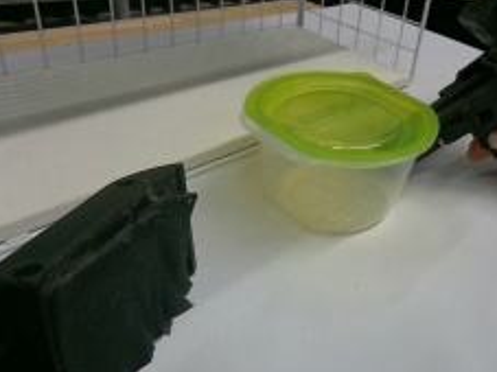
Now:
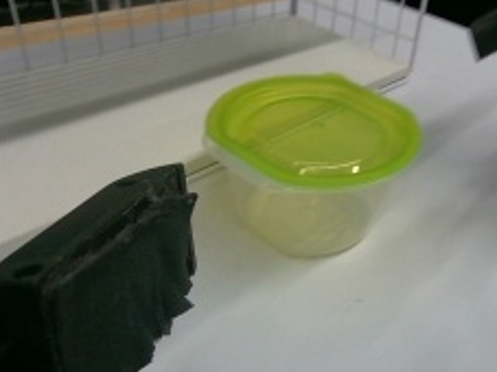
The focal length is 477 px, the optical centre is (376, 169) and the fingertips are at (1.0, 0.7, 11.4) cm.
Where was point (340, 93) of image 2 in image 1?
[364, 88]
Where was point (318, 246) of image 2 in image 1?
[340, 224]
